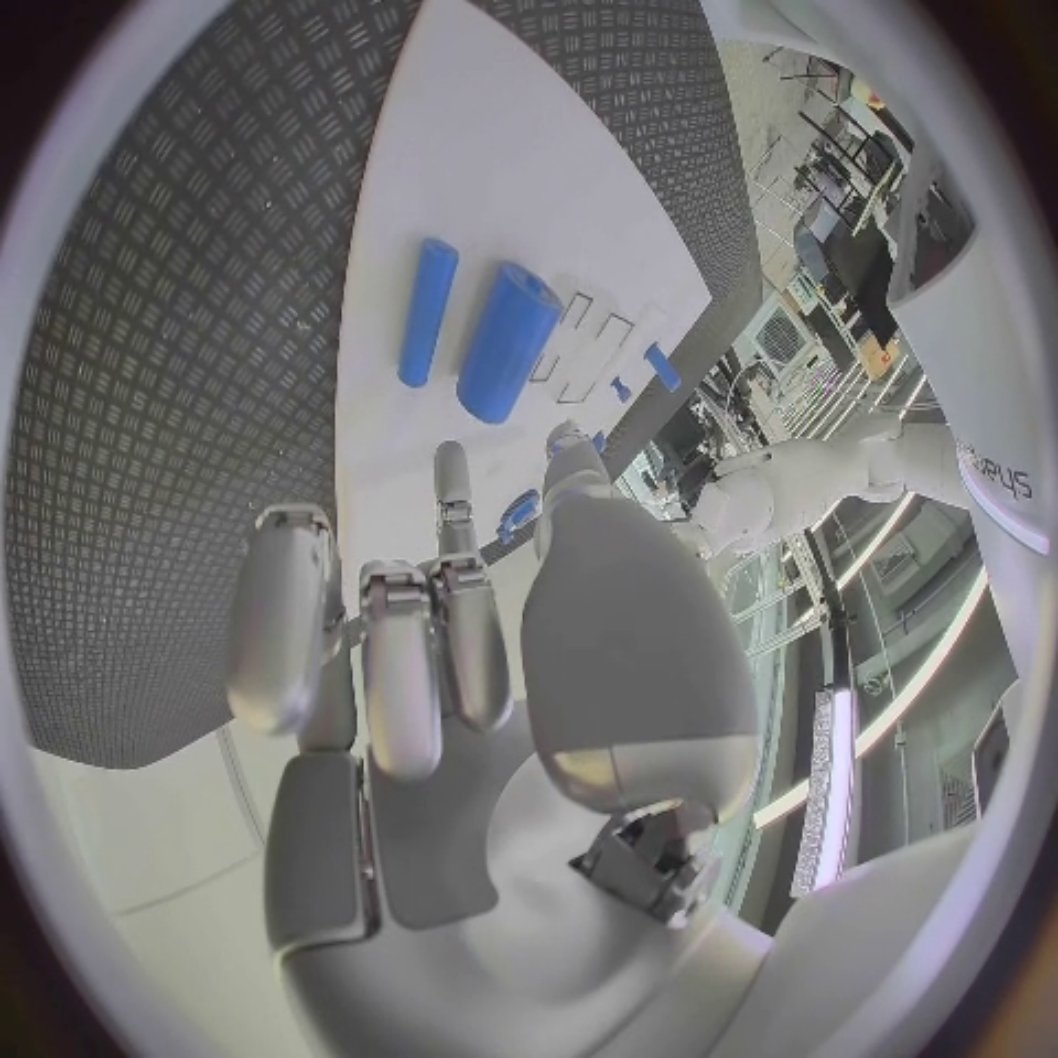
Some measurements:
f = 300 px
Q1. How much jaw opening does the thick blue cylinder seen at (519,314) require in centimeters? No need to be exact.
A1. 3 cm.

Q2. I want to know how far the white task board seen at (571,214) is from the thick blue cylinder seen at (519,314). I need it in centimeters. No need to be exact.
A2. 6 cm.

